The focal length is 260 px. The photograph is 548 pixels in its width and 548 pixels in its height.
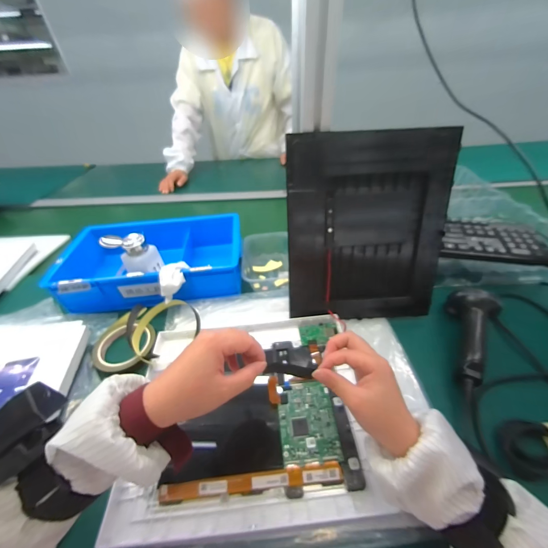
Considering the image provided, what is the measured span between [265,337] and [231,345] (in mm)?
199

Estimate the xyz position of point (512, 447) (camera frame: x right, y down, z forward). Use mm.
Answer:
(281, 205, 304)

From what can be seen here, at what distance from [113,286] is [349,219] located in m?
0.438

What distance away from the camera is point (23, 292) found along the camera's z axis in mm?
608

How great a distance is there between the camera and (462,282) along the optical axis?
1.680ft

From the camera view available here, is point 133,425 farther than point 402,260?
No

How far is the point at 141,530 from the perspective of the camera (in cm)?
26.9

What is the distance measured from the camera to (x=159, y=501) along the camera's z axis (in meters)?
0.282

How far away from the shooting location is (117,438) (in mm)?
182

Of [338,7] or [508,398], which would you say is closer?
[338,7]

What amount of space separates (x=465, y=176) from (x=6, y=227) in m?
1.526

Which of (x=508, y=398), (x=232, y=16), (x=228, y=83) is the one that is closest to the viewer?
(x=508, y=398)

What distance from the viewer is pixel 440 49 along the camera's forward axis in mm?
742

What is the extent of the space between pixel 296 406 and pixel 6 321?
550 mm

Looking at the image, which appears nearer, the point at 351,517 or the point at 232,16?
the point at 351,517

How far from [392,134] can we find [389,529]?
1.496 ft

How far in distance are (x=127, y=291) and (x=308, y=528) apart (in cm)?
44.9

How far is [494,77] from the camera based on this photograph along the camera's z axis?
65.4cm

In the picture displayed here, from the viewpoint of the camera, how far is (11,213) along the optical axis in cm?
92.4

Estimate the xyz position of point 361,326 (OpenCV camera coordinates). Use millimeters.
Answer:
(153, 91, 449)

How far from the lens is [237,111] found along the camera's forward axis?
1.033m

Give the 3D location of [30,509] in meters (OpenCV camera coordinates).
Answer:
(-0.174, 0.168, 0.184)

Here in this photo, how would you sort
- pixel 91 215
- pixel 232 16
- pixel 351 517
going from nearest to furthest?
pixel 351 517
pixel 232 16
pixel 91 215
